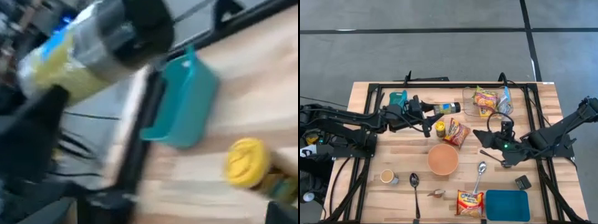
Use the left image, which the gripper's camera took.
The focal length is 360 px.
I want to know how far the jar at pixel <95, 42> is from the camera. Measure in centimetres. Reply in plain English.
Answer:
About 19.4 centimeters from the camera.
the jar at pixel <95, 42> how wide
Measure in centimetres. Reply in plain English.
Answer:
Approximately 4.1 centimeters.
